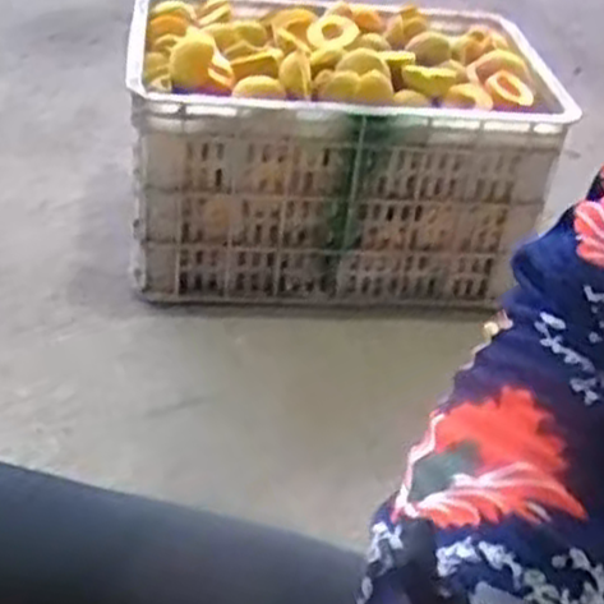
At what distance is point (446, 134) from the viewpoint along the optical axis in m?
1.192

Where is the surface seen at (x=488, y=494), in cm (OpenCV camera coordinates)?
(5.4, 5.5, 28.7)

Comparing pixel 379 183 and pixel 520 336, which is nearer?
pixel 520 336

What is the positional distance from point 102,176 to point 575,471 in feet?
4.031

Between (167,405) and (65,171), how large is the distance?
46.5cm

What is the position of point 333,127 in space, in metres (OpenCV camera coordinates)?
(0.037, -0.203, 1.157)

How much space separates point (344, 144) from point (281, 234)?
142 mm

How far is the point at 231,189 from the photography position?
1.193 metres

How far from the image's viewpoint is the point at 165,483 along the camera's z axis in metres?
1.047

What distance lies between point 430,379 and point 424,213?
0.220m

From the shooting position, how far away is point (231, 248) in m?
1.235

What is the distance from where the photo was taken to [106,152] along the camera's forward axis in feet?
4.698

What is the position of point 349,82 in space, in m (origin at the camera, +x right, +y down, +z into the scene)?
(0.057, -0.265, 1.202)

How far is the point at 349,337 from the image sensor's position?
1.248 metres

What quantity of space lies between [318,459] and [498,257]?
1.324 feet

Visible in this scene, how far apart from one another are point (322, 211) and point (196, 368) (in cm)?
24.6

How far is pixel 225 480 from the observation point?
1.057m

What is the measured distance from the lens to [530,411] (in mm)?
306

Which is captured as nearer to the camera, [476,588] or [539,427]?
[476,588]

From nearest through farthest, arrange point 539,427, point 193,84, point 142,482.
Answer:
point 539,427
point 142,482
point 193,84

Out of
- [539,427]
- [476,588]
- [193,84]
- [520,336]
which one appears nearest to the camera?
[476,588]

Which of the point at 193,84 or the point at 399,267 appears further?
the point at 399,267

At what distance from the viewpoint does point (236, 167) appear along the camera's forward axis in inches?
46.12
